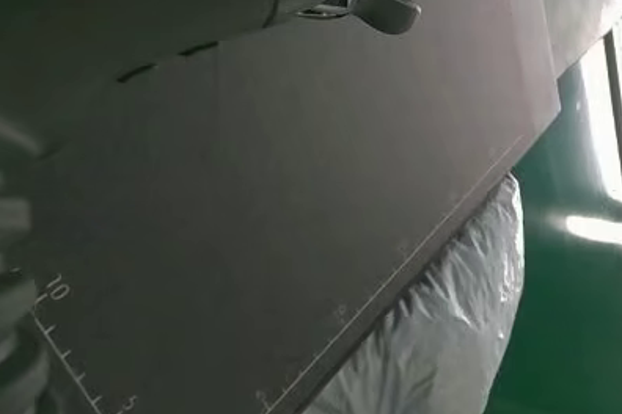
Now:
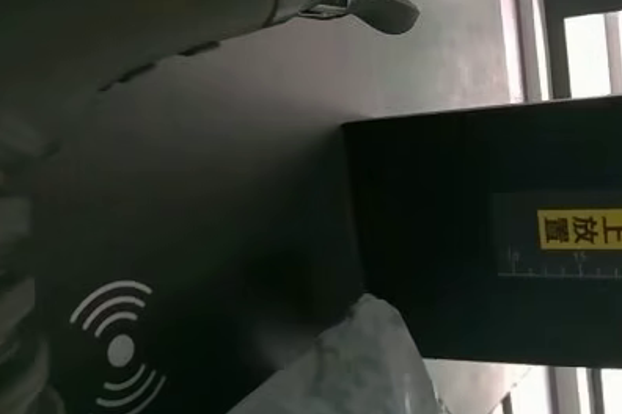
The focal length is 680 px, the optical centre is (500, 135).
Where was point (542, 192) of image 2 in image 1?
out of view
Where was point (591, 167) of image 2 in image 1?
out of view
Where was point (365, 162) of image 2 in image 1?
out of view
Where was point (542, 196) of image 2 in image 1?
out of view
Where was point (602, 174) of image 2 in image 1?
out of view
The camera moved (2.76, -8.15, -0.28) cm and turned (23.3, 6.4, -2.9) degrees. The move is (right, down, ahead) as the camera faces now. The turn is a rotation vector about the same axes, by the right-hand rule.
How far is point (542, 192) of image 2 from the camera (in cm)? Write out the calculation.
Match in image 1: out of view, so can't triangulate
Depth by eye ≈ 31.4 cm
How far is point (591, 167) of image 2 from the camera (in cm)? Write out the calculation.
Match in image 1: out of view, so can't triangulate
Depth by eye ≈ 30.2 cm
